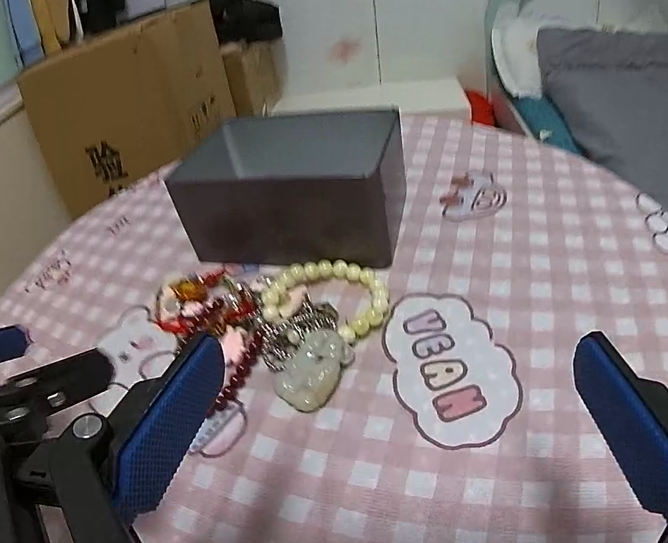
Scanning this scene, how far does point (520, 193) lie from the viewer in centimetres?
29.9

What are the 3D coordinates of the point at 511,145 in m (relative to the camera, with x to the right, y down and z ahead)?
(0.156, -0.110, 0.352)

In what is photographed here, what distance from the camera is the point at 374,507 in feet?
0.532

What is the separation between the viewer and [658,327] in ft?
0.613

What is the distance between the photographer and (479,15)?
119.4 centimetres

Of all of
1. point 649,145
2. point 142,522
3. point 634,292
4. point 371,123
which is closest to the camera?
point 142,522

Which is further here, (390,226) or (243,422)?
(390,226)

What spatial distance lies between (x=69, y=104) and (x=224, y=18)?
500mm

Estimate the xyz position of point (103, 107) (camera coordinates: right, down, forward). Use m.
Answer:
(-0.514, -0.330, 0.807)

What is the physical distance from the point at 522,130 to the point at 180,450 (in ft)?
3.726

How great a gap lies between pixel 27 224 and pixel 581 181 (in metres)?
1.145

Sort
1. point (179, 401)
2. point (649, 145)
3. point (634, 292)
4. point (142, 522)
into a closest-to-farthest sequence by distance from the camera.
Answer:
1. point (179, 401)
2. point (142, 522)
3. point (634, 292)
4. point (649, 145)

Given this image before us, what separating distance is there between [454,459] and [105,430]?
0.143 meters

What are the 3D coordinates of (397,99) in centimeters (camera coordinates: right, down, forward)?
(18.7, -52.6, 126.1)

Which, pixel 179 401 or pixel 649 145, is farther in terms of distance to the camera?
pixel 649 145

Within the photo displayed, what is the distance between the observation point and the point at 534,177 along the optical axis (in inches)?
12.26

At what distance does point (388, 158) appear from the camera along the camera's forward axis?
25.1 centimetres

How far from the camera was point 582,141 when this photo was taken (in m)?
0.785

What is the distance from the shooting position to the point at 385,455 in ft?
0.588

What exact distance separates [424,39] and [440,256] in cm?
129.0

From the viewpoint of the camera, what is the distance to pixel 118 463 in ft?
0.236

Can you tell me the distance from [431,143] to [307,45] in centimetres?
117.9
